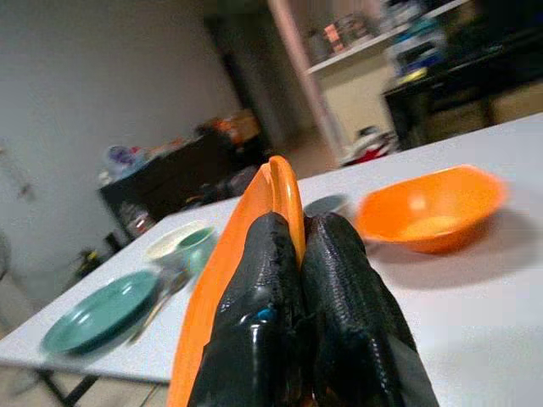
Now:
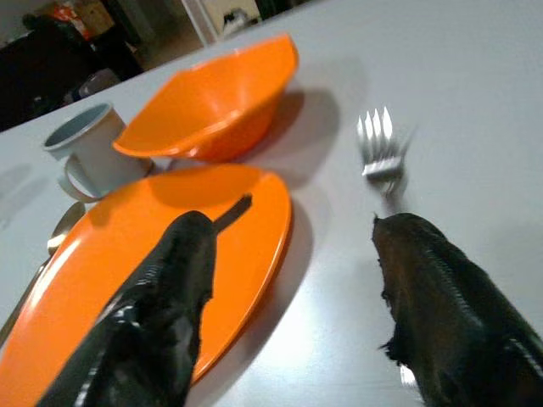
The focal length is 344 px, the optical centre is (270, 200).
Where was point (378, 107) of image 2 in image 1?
out of view
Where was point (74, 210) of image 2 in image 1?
hidden
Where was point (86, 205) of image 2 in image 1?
hidden
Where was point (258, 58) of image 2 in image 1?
[458, 171]
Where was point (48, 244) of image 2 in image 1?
hidden
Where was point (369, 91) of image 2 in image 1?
out of view
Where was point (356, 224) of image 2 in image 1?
out of view
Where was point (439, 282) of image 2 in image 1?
on the gripper
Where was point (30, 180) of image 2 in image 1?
hidden
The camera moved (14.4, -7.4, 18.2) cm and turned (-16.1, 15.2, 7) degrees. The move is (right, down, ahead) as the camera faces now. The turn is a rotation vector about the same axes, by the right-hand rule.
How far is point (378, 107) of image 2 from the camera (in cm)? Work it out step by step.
Match in image 1: out of view, so can't triangulate
Depth: about 29.8 cm
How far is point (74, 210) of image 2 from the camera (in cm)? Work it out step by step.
Match in image 1: hidden, so can't triangulate
Depth: about 36.5 cm
